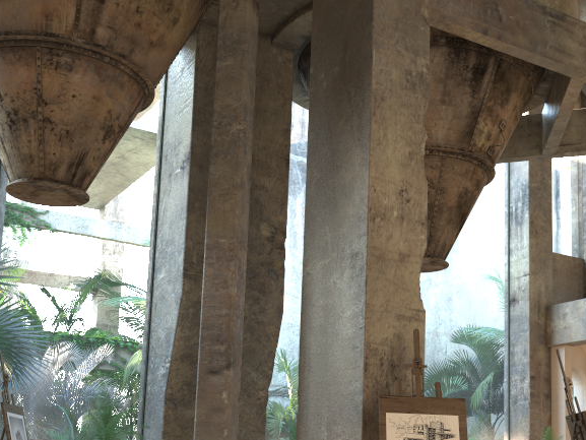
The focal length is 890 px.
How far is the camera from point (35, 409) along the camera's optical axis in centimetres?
4151

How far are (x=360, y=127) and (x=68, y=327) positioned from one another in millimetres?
42056

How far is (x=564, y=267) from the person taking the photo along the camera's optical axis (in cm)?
1607

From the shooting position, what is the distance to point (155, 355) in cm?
1078

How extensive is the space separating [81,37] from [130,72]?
616 millimetres

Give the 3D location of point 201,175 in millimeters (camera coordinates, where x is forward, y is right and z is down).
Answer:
(10864, -1087, -517)

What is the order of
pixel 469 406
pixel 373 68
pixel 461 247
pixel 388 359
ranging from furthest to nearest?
1. pixel 461 247
2. pixel 469 406
3. pixel 373 68
4. pixel 388 359

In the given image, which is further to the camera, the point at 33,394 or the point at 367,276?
the point at 33,394

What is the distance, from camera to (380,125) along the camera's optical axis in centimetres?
782

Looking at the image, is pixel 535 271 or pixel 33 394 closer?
pixel 535 271

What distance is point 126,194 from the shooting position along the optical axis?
53.7 metres

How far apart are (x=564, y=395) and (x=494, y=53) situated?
6.68m

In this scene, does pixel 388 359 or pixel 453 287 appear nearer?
pixel 388 359

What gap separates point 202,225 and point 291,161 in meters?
40.4

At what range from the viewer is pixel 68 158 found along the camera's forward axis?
9089mm

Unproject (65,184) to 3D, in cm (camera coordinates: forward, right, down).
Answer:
(906, -225, -34)

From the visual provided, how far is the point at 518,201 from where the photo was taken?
1609cm

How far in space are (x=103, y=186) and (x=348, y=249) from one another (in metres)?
46.4

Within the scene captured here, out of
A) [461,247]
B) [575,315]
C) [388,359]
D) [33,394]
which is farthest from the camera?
[461,247]

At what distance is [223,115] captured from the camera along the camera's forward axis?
350 inches

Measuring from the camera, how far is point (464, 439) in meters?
6.73

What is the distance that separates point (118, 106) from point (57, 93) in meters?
0.65

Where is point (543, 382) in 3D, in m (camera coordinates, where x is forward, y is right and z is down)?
(15.08, 4.34, 2.80)
